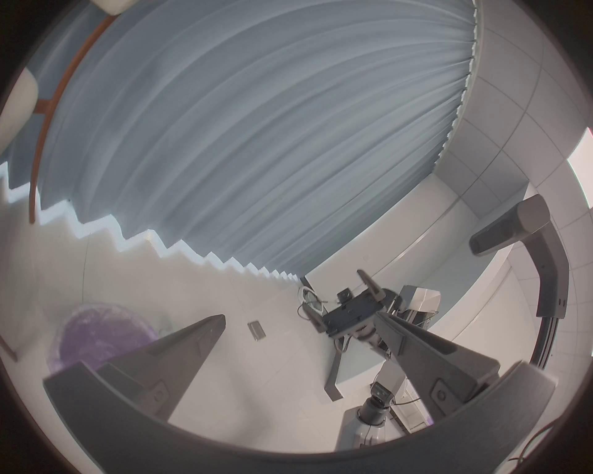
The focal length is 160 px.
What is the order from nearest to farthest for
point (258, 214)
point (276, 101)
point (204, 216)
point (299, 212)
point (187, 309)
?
point (276, 101), point (187, 309), point (204, 216), point (258, 214), point (299, 212)

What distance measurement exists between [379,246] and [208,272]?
202.4 cm

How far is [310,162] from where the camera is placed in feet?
2.402

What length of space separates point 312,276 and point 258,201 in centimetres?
175.6

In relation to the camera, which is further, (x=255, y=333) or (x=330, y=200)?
(x=330, y=200)

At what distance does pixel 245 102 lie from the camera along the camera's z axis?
377mm

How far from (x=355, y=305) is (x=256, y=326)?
832 millimetres

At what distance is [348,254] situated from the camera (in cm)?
217.6

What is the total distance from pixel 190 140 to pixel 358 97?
0.664 metres

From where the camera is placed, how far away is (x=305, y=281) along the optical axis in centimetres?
231.4

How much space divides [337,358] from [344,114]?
1.976 metres

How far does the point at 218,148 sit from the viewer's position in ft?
1.696

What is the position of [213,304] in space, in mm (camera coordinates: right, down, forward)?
(-423, 343, 737)

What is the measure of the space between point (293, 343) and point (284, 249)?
0.757 meters

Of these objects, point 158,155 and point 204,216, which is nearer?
point 158,155

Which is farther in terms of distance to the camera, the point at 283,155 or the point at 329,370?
the point at 329,370

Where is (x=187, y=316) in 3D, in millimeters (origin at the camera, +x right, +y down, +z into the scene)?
(-456, 331, 558)

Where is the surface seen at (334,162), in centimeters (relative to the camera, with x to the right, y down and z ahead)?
(20.9, -40.9, 80.9)

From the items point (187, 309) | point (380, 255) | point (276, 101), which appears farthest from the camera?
point (380, 255)

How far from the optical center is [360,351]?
1205 mm

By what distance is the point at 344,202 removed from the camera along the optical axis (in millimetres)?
1225

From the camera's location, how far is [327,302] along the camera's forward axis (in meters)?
2.099

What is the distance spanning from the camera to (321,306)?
2009 millimetres
